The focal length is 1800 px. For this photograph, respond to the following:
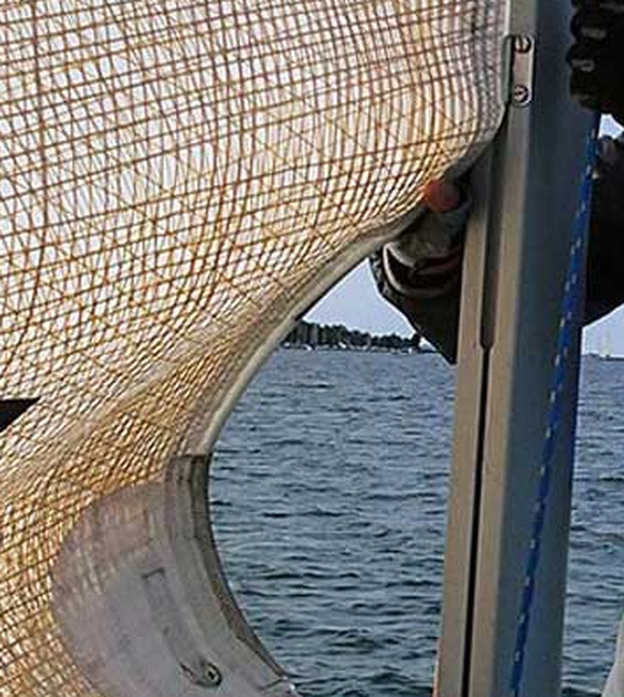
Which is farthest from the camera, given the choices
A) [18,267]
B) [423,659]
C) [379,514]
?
[379,514]

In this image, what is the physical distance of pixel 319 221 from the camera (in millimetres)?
1469

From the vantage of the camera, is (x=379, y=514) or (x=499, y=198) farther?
(x=379, y=514)

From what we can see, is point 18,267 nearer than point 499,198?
Yes

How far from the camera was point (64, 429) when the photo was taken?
1.41 m

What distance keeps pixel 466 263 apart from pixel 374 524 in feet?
57.1

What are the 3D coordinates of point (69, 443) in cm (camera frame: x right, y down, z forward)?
(-19, 7, 144)

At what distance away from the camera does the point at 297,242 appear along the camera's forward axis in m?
1.46

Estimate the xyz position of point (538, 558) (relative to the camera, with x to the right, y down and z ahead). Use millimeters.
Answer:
(199, 184, 1591)

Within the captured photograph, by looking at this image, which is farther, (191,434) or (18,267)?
(191,434)

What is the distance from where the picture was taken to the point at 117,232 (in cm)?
125

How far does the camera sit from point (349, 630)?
42.5 ft

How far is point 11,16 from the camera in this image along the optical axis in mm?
1145

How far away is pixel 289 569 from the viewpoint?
52.3ft

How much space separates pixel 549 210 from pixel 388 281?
29 centimetres

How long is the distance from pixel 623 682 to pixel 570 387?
22.8 inches

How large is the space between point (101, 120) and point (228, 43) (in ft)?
0.46

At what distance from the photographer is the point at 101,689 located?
151 cm

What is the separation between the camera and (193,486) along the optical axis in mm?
1653

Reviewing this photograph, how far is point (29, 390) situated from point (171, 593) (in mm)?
374

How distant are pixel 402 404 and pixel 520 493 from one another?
39558mm

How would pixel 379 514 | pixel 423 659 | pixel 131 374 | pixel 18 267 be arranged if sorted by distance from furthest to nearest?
pixel 379 514, pixel 423 659, pixel 131 374, pixel 18 267

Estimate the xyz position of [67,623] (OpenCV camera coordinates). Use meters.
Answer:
(-0.20, 0.22, 1.49)
